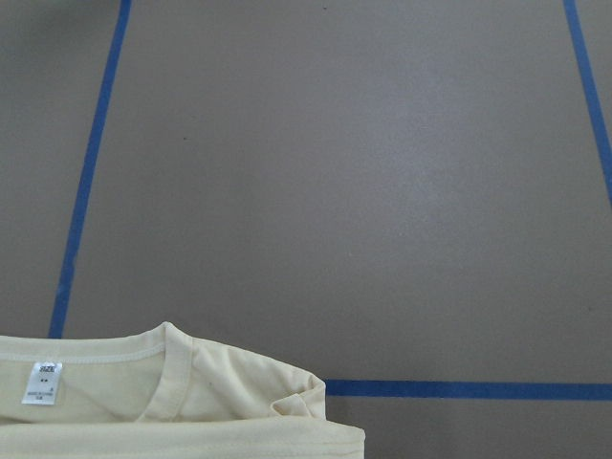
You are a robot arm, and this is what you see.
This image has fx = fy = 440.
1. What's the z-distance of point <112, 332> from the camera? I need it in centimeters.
30.3 centimeters
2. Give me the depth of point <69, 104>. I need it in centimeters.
37.4 centimeters
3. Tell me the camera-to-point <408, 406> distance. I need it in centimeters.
27.8 centimeters
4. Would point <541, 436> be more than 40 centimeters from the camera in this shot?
No
